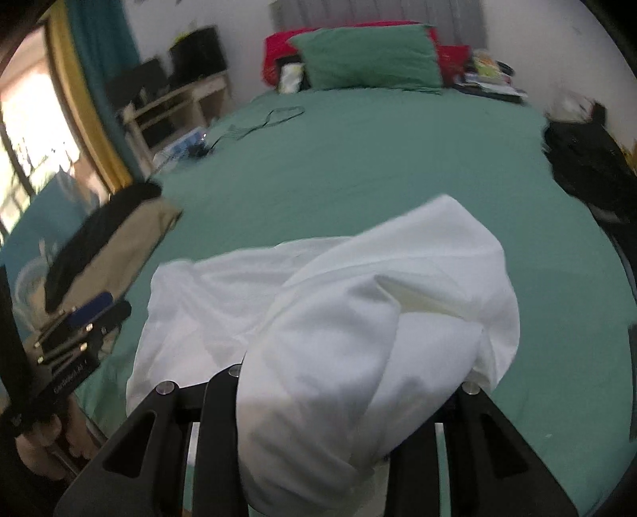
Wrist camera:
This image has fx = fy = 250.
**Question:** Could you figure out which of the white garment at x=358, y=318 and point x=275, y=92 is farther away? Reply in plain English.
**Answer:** Point x=275, y=92 lies farther out.

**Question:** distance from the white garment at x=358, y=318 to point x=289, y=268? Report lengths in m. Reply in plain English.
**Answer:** I get 0.174m.

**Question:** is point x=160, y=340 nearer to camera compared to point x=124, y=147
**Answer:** Yep.

